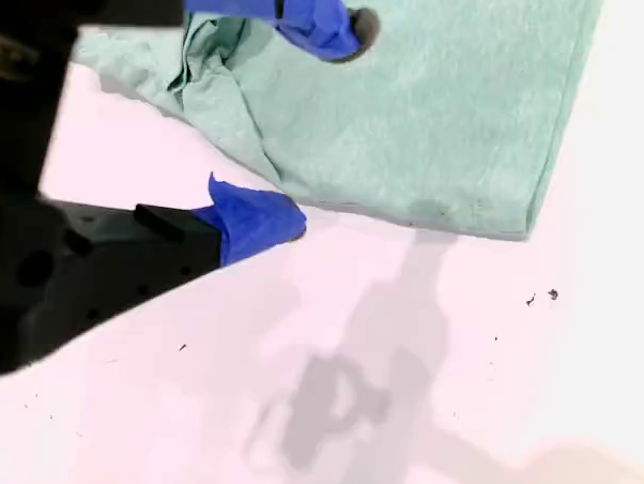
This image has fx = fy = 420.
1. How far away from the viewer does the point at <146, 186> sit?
Approx. 26.6 cm
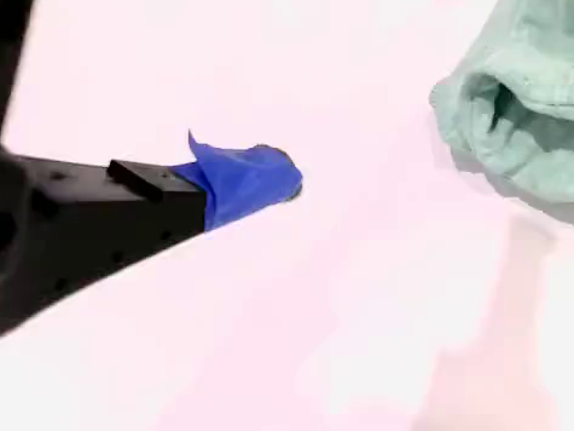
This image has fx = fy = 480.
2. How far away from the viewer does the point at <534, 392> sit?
Approx. 13.5 cm
